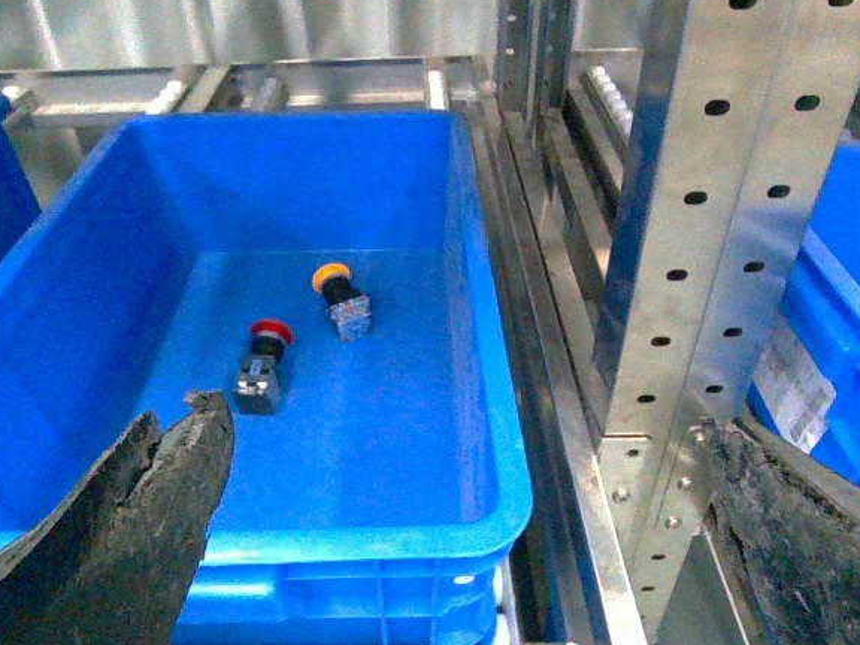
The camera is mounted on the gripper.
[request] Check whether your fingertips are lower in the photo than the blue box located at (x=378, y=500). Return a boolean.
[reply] False.
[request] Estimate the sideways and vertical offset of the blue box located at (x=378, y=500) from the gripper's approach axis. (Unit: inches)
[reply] Shift 1.6 inches to the left and 11.5 inches down.
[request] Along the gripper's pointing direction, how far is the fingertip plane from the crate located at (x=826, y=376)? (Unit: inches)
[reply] 8.6 inches from the fingertips.
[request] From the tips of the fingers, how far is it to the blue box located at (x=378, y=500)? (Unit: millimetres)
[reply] 381 millimetres from the fingertips.
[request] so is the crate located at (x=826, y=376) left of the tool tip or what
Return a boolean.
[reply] false
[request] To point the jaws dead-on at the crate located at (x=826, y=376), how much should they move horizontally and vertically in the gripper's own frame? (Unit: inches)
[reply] The sideways and vertical offset from the gripper's axis to the crate located at (x=826, y=376) is 9.6 inches to the right and 6.2 inches down.
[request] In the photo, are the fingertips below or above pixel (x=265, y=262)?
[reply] The fingertips appear below pixel (x=265, y=262) in the photo.
